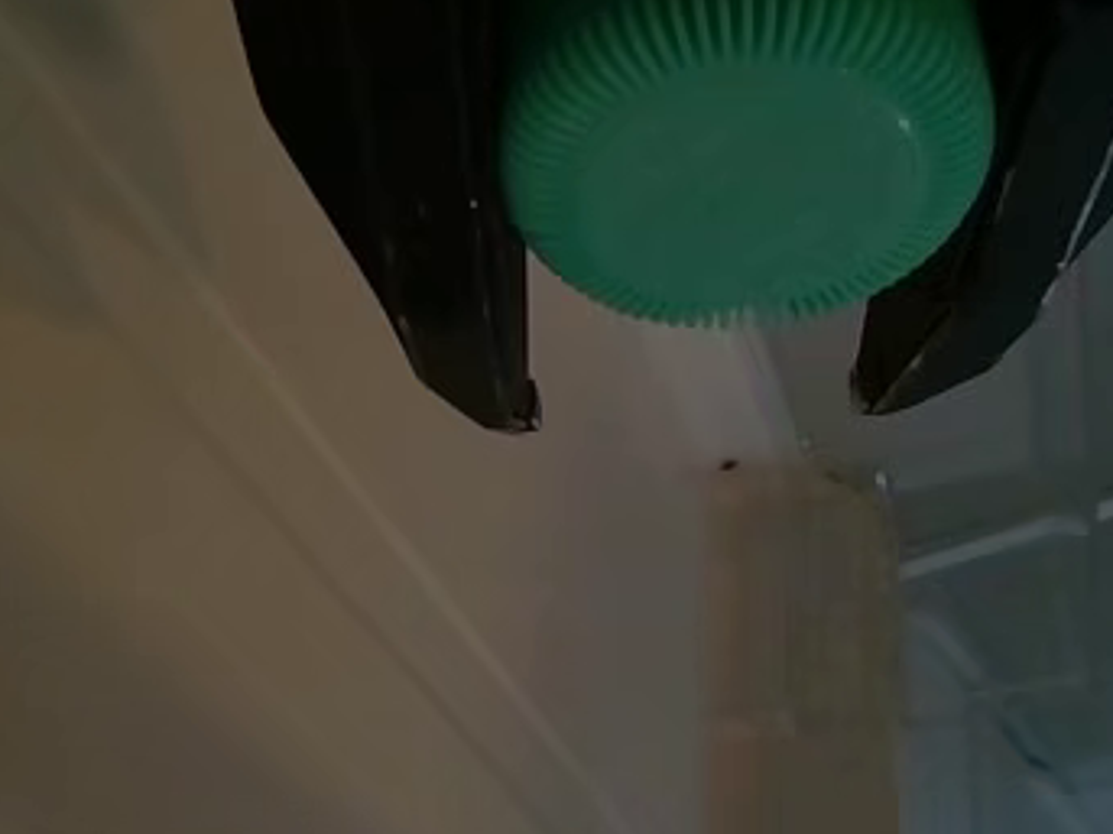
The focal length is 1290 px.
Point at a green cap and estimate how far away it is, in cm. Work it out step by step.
Location: (747, 66)
Edges: (507, 58), (981, 58)
Size in pixels = 981 - 507 = 474 px
Actual size ≈ 2.6 cm
Depth = focal length × actual size / size in pixels = 1290 × 2.6 / 474 = 7.1 cm
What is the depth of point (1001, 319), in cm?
8.7
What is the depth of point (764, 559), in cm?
44.0
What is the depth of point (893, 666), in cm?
41.6
